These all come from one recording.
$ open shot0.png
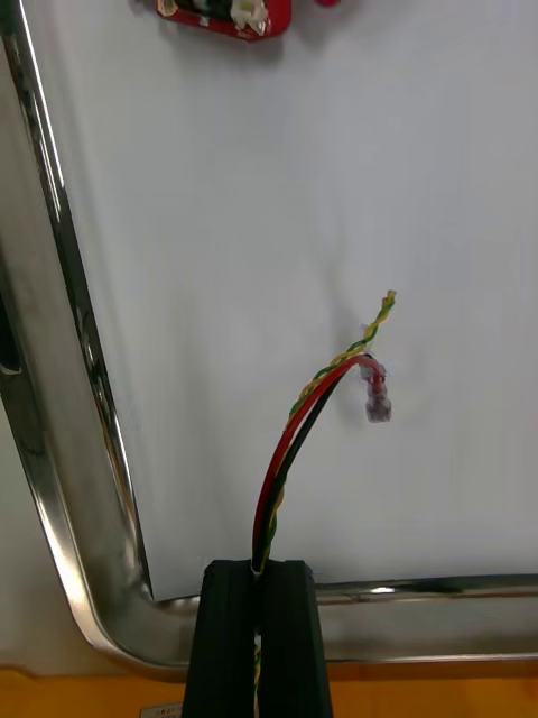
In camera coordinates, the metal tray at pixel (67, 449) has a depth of 15.6 cm.
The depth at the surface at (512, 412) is 16.3 cm.
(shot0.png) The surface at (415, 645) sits 17.1 cm from the camera.
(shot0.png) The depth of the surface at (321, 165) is 14.3 cm.
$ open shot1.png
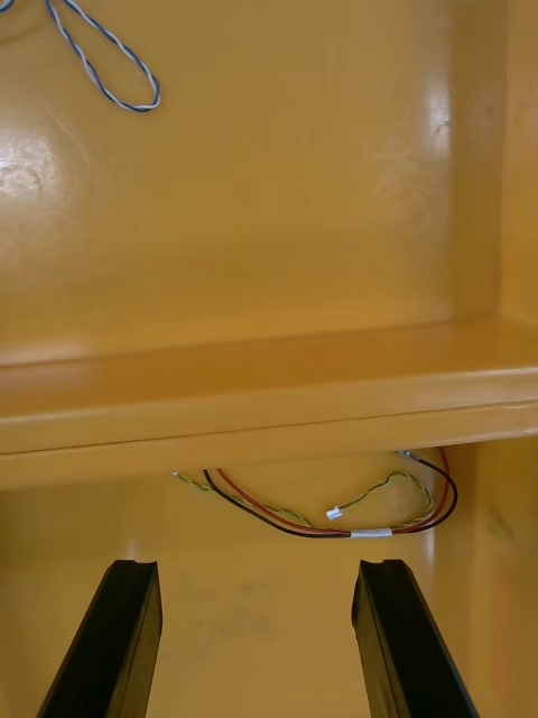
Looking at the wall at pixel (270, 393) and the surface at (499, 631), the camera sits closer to the wall at pixel (270, 393).
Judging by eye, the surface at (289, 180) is 20.5 cm from the camera.
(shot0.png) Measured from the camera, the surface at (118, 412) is 17.5 cm away.
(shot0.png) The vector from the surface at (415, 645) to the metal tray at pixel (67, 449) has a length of 15.2 cm.
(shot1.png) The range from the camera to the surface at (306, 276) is 21.8 cm.
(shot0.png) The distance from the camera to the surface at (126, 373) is 17.0 cm.
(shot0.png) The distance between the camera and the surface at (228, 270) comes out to 15.6 cm.
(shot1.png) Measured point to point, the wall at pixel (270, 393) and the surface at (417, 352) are 7.0 cm apart.
